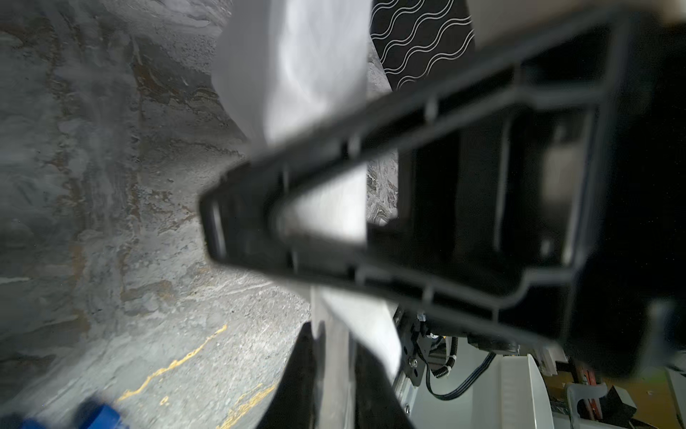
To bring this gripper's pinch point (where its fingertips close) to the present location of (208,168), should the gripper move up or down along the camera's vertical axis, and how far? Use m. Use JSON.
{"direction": "up", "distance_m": 0.077}

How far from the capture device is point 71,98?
0.146 m

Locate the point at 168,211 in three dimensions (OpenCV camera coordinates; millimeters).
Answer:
(-120, 5, 170)

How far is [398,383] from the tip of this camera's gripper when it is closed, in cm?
28.3

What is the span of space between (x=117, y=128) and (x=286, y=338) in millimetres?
196

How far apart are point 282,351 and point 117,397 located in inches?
4.24

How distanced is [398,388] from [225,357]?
23.7 centimetres

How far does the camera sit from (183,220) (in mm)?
176

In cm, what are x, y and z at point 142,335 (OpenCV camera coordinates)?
(-11.8, 7.5, 14.5)

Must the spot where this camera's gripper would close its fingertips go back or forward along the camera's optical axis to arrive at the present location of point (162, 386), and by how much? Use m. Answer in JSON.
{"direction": "forward", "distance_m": 0.051}

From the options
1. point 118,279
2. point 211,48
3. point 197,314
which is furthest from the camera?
point 211,48

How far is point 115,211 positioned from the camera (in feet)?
0.489

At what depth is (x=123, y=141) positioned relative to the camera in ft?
0.526

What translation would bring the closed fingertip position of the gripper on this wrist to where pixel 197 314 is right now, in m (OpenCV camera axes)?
(-0.098, 0.023, 0.073)

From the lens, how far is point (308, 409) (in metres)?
0.062

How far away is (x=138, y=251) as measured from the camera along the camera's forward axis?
6.00 inches

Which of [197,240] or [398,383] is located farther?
[398,383]

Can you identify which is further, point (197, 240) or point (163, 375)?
point (197, 240)

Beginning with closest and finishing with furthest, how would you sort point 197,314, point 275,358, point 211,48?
point 197,314 < point 275,358 < point 211,48

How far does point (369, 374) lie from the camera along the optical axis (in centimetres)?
6.8

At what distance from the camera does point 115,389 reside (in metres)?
0.132

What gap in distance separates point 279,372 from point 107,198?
17.3 cm

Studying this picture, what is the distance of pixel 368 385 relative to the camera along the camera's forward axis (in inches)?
2.55

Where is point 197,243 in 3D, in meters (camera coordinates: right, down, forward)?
(-0.104, 0.028, 0.179)

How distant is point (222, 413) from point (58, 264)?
13.1cm

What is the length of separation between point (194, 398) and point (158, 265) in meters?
0.084

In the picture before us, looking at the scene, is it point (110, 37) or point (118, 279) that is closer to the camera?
point (118, 279)
